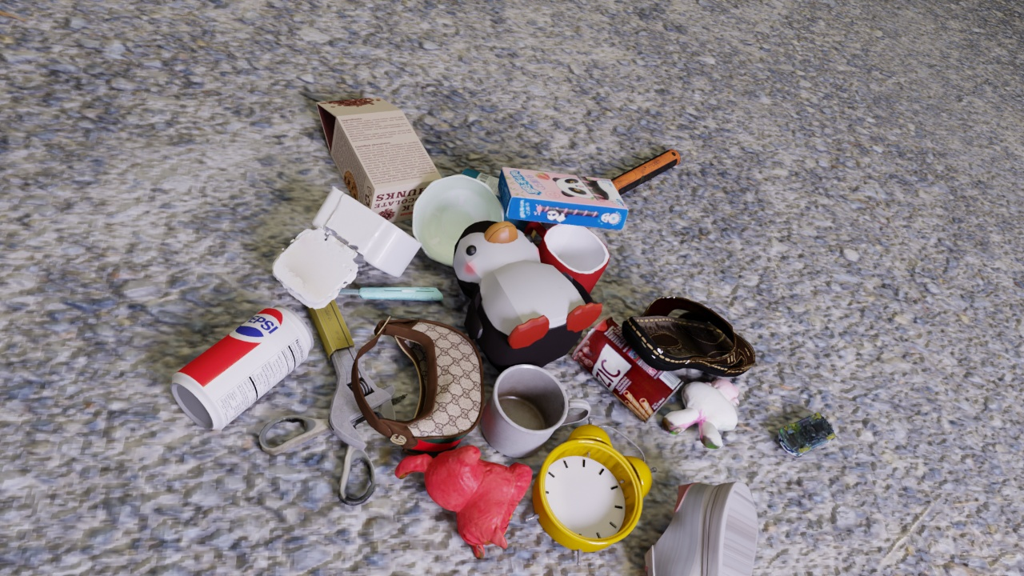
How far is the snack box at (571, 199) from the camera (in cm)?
94.1
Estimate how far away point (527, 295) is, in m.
0.796
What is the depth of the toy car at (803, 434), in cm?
93.5
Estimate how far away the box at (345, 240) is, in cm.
85.1
